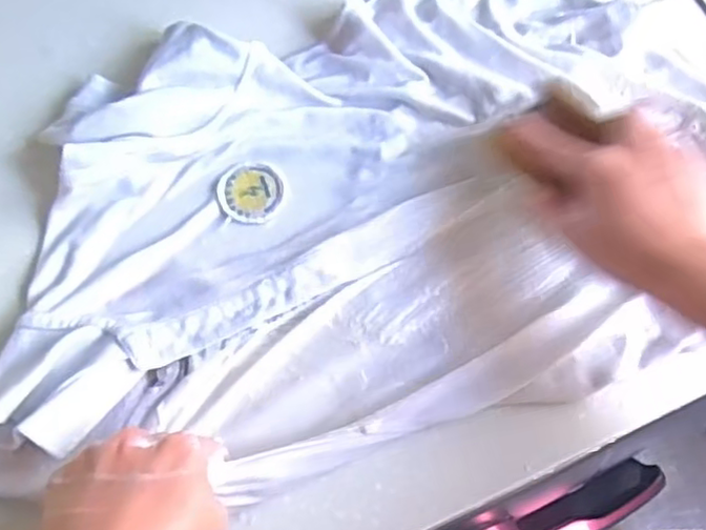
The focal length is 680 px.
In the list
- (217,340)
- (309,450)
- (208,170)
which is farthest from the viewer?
(208,170)

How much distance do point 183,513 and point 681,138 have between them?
38.1 centimetres

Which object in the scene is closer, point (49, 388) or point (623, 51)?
point (49, 388)

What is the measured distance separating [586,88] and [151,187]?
0.964 feet

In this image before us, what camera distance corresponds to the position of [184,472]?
13.16 inches

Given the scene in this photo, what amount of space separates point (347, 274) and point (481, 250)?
8.3cm

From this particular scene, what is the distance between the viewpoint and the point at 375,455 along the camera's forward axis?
378 millimetres

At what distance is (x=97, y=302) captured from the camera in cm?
42.1

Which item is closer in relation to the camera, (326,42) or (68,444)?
(68,444)

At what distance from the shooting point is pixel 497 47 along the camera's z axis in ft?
1.53

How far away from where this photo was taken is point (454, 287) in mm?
410

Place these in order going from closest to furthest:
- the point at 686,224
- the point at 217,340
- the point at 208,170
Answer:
the point at 686,224 < the point at 217,340 < the point at 208,170

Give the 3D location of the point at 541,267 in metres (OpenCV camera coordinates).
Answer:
(0.116, 0.002, 0.409)

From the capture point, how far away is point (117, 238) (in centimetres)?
44.0

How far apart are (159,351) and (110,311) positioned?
0.04 m

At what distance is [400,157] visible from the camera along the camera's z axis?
17.65 inches

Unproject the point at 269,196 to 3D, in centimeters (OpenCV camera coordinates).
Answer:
(-5.1, -4.4, 44.6)

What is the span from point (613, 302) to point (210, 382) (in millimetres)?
235

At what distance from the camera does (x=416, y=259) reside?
0.42m

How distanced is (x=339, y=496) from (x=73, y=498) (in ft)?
0.42

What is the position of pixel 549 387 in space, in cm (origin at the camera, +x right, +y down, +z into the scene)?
(11.5, 7.1, 38.5)

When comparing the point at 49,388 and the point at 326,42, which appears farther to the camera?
the point at 326,42

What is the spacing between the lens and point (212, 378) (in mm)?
396
